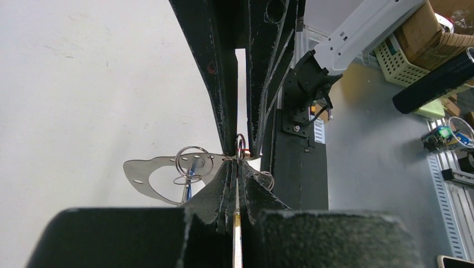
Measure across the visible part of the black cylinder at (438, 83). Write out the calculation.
Physical size: about 6.8 cm
Edges: (431, 71), (444, 94)
Size in pixels = sqrt((444 - 431)^2 + (94 - 71)^2) = 26 px
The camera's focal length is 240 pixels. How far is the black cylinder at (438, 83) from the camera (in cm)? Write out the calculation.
Distance = focal length * physical size / size in pixels = 240 * 6.8 / 26 = 62.8 cm
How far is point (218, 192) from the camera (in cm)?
9.2
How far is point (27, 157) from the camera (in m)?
0.377
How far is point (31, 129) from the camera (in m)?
0.394
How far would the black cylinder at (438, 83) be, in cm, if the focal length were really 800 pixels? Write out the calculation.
Distance = focal length * physical size / size in pixels = 800 * 6.8 / 26 = 209.2 cm
